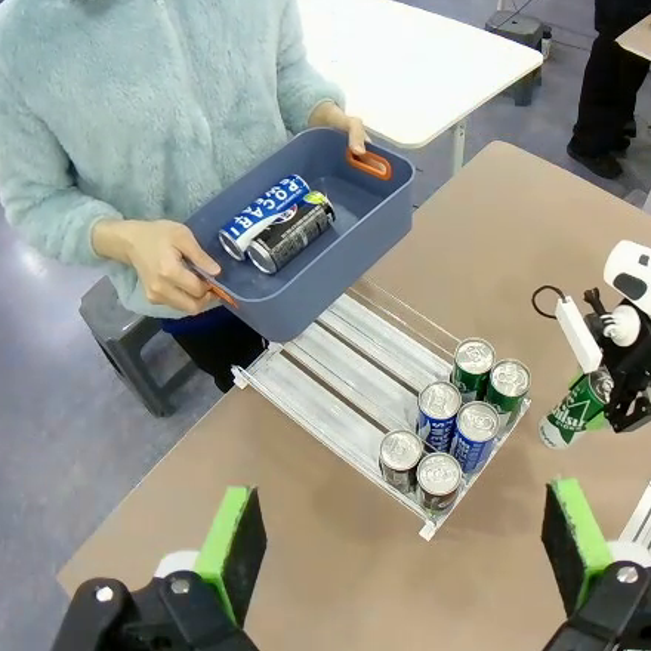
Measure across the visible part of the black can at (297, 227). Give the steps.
Physical span: about 12.5 cm
Opposite edges: (254, 265), (328, 201)
Apparent span = sqrt((328 - 254)^2 + (265 - 201)^2) = 98 px
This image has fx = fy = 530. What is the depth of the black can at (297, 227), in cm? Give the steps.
Distance from the camera = focal length * physical span / apparent span = 530 * 12.5 / 98 = 67.6 cm
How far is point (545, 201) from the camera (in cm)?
101.3
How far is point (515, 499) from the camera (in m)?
0.707
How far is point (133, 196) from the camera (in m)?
0.631
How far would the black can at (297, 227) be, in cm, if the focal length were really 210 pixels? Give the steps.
Distance from the camera = focal length * physical span / apparent span = 210 * 12.5 / 98 = 26.8 cm
